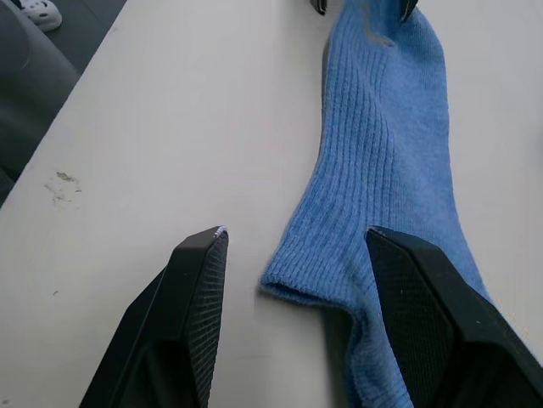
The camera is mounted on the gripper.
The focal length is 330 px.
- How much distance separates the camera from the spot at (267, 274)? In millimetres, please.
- The camera is 104 millimetres from the spot at (267, 274).
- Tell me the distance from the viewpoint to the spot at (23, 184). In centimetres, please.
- It's 9.5 centimetres away.
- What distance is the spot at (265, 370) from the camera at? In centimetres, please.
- Somewhere near 9.6 centimetres.
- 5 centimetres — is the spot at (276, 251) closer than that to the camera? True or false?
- False.
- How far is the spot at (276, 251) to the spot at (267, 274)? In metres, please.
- About 0.010 metres, straight-line.
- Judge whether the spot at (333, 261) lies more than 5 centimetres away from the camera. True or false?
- True.
